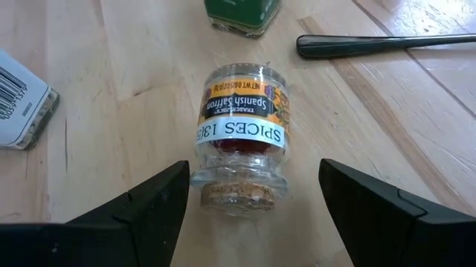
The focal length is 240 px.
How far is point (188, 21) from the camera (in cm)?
18.4
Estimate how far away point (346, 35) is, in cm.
15.9
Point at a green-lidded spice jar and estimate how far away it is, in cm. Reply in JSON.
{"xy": [243, 17], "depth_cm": 15.3}
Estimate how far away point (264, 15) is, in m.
0.151
